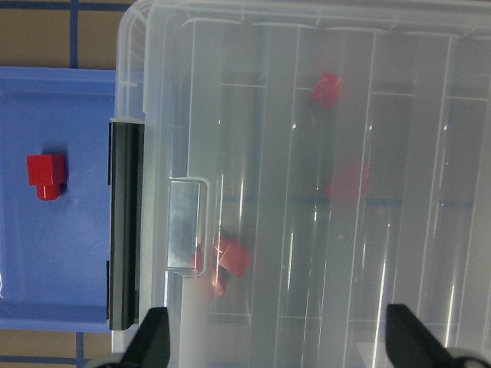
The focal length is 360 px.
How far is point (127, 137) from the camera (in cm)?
28.4
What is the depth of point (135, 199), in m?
0.294
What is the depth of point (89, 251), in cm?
47.6
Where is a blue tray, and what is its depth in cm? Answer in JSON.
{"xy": [46, 260], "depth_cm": 47.7}
